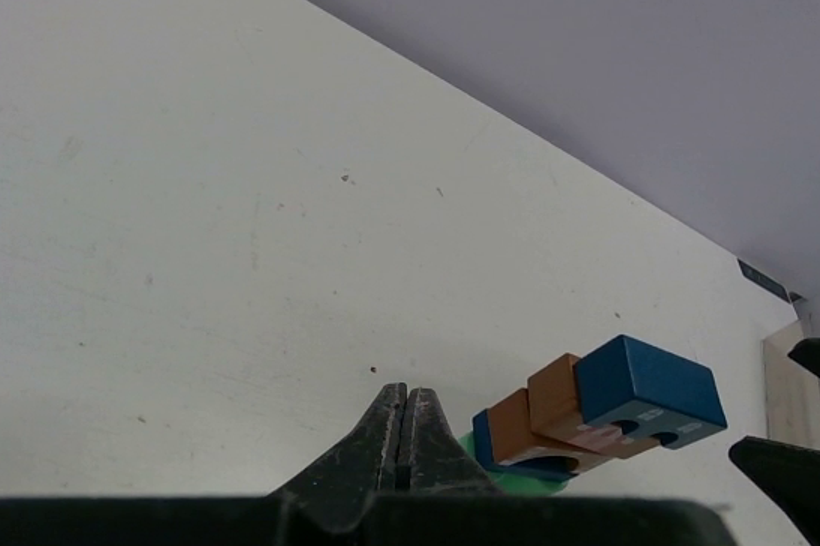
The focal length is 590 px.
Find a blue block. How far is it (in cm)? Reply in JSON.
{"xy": [634, 384], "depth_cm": 22.9}
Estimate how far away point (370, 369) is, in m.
0.373
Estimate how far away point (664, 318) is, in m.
0.604
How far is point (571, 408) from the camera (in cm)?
25.2
